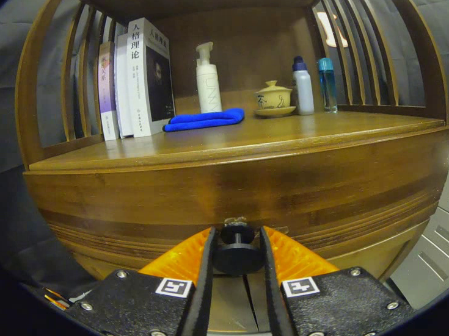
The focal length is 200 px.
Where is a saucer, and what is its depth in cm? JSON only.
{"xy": [277, 111], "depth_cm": 37.0}
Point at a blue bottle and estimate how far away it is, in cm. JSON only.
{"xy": [325, 63], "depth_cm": 36.9}
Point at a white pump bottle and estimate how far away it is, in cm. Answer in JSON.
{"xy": [209, 90], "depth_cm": 37.5}
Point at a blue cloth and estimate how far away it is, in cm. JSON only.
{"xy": [184, 122], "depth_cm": 34.8}
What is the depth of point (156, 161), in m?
0.148
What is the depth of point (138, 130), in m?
0.323
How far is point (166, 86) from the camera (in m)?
0.421
